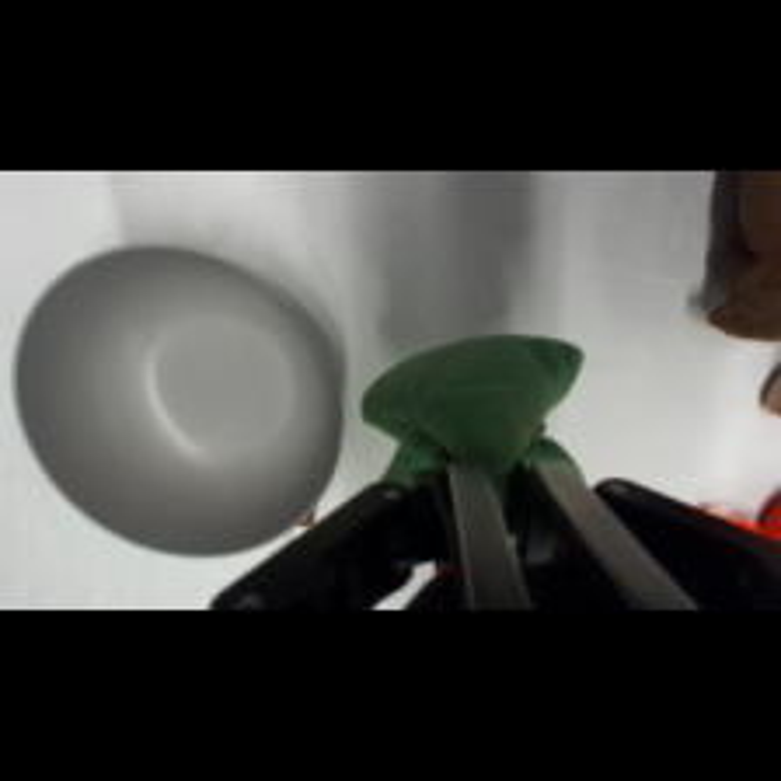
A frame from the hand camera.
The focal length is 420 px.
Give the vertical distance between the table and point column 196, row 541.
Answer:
2.1 in
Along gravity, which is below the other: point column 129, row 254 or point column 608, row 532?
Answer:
Point column 129, row 254
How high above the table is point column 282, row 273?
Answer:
0.0 in
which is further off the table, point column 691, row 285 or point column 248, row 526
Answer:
Point column 248, row 526
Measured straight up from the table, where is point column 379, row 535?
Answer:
7.1 in
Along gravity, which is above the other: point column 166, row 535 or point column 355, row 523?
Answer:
Point column 355, row 523
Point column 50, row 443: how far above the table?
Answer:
2.1 in
